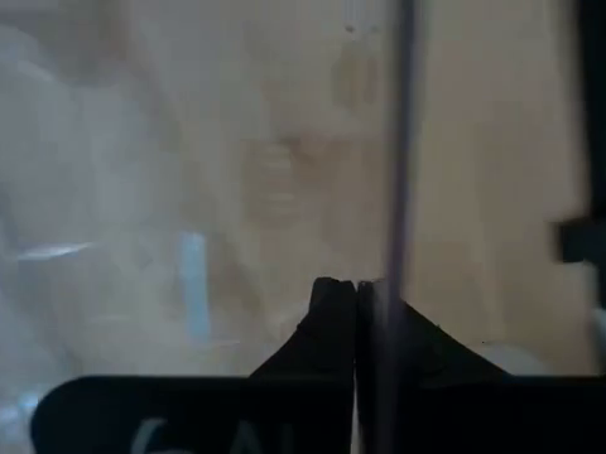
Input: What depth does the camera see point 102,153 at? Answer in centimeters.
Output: Around 22.5 cm.
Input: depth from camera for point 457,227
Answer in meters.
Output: Depth: 0.247 m.
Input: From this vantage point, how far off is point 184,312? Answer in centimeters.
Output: 26.6 cm, roughly.
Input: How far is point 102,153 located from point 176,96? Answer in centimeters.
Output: Best guess: 5.1 cm.
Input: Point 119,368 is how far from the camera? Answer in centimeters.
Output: 28.0 cm, roughly.
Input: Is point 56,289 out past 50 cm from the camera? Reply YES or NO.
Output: NO
